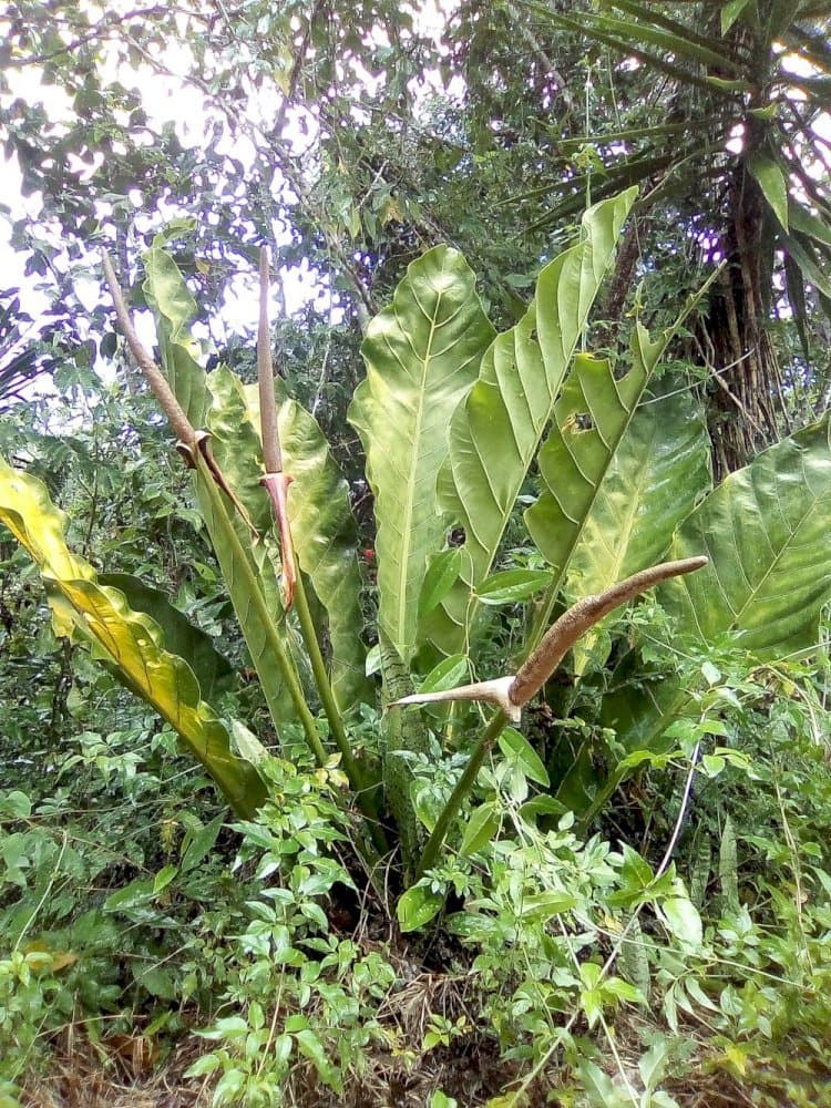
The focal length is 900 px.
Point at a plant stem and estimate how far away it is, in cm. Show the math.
Position in the image: (264, 614)
Edges: (197, 454), (324, 765)
Size in the image = sqrt((324 - 197)**2 + (765 - 454)**2) = 336 px
True size ~ 51.5 cm
Depth = focal length * true size / size in the image = 900 * 51.5 / 336 = 137.9 cm
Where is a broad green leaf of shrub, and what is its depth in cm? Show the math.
Position in the image: (517, 409)
Edges: (428, 635), (631, 190)
Size in the image = sqrt((631 - 428)**2 + (635 - 190)**2) = 489 px
True size ~ 80.2 cm
Depth = focal length * true size / size in the image = 900 * 80.2 / 489 = 147.6 cm
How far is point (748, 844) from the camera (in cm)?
158.1
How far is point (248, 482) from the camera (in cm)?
169.4
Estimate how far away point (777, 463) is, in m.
1.621
